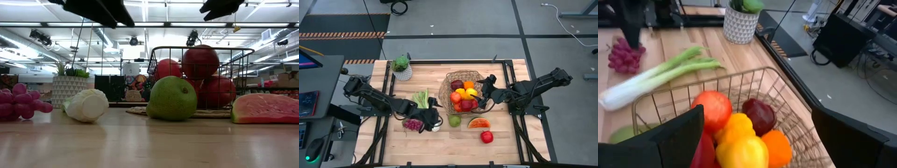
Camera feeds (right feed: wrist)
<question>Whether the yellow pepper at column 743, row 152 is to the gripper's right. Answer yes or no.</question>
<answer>No</answer>
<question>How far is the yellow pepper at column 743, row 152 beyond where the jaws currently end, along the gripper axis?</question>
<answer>2.9 in</answer>
